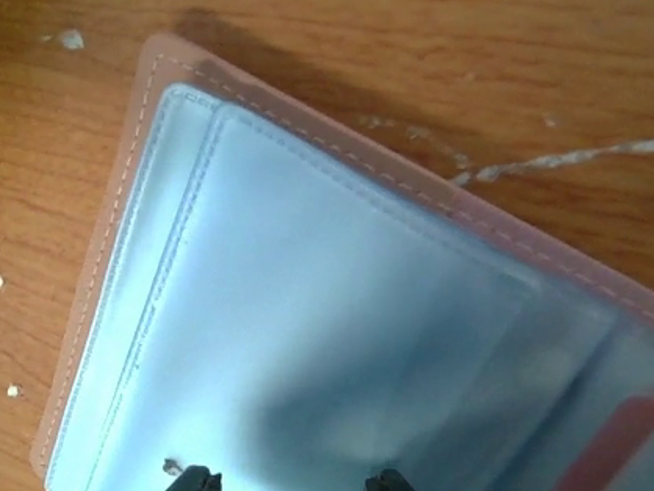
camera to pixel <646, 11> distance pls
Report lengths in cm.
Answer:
7.9
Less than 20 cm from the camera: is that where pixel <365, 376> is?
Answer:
yes
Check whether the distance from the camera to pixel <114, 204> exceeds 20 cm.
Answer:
no
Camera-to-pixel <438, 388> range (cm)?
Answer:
8.4
